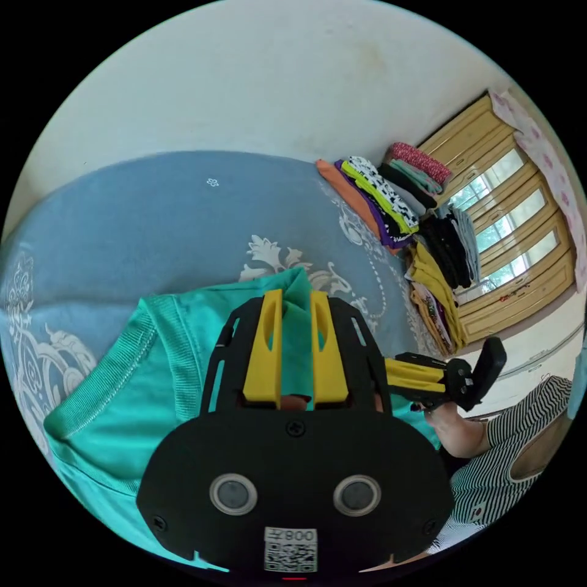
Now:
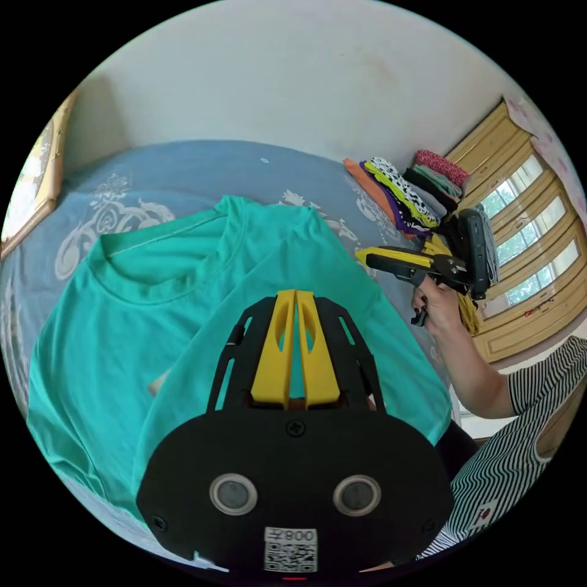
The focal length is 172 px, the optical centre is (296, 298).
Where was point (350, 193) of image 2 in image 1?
[331, 210]
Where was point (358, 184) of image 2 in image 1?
[336, 193]
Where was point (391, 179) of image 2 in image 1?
[374, 185]
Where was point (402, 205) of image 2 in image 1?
[387, 217]
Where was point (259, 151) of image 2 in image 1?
[204, 166]
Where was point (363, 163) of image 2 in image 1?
[339, 164]
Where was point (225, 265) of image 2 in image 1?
hidden
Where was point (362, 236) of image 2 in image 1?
[355, 280]
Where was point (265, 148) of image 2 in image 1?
[214, 159]
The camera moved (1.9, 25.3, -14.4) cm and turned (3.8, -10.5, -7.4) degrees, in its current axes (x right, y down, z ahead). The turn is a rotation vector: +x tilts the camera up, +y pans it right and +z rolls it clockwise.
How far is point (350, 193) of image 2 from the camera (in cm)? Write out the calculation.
Same point in image 1: (331, 210)
Lens distortion: too large to triangulate
Estimated depth ~ 76.2 cm
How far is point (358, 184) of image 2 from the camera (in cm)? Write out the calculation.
Same point in image 1: (336, 193)
Lens distortion: too large to triangulate
Estimated depth ~ 88.8 cm
